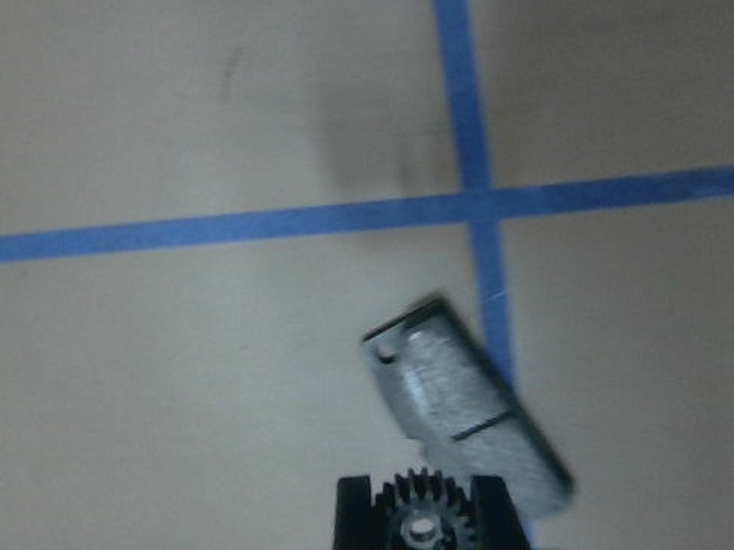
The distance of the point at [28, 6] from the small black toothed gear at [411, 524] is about 0.188 metres.
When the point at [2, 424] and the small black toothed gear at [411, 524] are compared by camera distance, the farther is the point at [2, 424].
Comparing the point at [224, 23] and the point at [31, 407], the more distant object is the point at [31, 407].
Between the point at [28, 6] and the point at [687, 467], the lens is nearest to the point at [28, 6].
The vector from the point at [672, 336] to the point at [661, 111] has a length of 0.074 metres.
